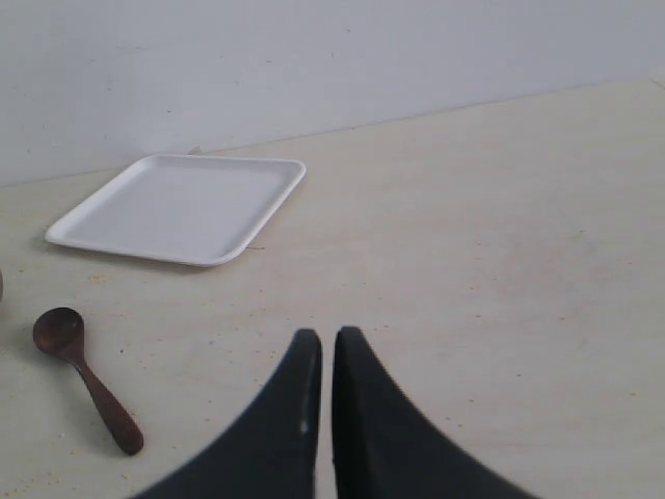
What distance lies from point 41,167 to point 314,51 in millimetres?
416

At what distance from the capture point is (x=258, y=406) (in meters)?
0.08

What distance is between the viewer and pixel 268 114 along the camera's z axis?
0.68 m

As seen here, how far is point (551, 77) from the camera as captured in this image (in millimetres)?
648

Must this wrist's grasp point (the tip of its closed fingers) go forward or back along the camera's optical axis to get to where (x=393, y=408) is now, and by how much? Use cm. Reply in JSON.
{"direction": "back", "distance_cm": 3.7}

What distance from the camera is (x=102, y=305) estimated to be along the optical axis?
47.2 cm

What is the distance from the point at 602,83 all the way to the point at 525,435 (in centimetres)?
52.3

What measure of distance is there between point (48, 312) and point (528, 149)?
0.50 m

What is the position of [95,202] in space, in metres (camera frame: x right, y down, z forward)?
(-0.287, -0.031, 0.630)

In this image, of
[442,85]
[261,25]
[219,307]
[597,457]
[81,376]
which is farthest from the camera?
[442,85]

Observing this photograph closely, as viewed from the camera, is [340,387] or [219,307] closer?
[340,387]

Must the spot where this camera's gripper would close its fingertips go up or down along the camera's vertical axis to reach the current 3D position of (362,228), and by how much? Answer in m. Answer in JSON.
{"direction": "up", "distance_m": 0.032}

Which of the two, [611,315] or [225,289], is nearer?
[611,315]

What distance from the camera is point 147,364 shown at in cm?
40.1

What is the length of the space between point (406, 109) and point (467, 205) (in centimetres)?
22.2

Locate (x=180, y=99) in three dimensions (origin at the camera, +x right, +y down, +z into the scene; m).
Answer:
(-0.192, -0.165, 0.661)

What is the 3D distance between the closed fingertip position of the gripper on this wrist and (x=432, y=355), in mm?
255

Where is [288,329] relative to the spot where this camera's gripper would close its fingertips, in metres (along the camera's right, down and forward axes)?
(-0.032, 0.048, 0.284)

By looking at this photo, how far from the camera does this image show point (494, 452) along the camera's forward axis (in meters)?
0.29

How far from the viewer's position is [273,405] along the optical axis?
8.2 centimetres

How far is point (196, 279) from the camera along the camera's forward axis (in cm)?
47.7

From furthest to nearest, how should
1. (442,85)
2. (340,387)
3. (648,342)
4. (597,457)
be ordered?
(442,85), (648,342), (597,457), (340,387)

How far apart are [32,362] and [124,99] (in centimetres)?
36.2

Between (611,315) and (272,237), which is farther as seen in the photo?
(272,237)

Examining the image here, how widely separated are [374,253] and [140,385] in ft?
0.71

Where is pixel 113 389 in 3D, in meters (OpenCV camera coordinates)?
(-0.162, 0.121, 0.387)

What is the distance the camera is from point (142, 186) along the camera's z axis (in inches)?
25.56
